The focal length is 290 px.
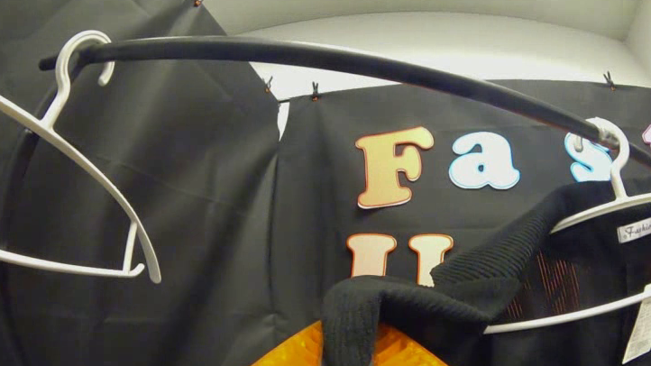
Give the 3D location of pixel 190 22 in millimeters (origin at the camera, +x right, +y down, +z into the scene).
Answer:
(-428, -558, 690)

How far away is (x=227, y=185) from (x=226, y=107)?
0.983ft

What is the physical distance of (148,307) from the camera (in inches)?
21.12

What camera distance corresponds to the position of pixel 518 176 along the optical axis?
0.701 metres

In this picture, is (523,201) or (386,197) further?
(386,197)

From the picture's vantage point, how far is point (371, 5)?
1.723 m

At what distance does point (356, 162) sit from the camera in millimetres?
1004

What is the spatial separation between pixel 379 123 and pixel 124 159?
2.797ft

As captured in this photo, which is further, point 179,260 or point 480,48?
point 480,48

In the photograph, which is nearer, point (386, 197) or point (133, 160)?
point (133, 160)

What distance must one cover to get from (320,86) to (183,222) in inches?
37.48

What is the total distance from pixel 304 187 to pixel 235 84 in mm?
507

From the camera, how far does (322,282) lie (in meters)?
0.905

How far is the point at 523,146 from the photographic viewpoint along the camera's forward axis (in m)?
0.730

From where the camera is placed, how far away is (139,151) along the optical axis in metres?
0.574

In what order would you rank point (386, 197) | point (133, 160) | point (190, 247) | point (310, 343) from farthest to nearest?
1. point (386, 197)
2. point (190, 247)
3. point (133, 160)
4. point (310, 343)

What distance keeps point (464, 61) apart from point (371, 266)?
3.887 feet

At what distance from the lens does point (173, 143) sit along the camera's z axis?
68.3cm

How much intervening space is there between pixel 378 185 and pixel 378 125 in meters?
0.279

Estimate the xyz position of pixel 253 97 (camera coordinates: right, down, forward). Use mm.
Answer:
(-289, -383, 1079)

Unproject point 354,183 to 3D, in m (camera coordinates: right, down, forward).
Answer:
(0.098, 0.002, 0.966)

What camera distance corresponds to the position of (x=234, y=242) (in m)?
0.867

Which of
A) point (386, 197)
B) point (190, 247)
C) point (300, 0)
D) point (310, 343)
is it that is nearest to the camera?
point (310, 343)
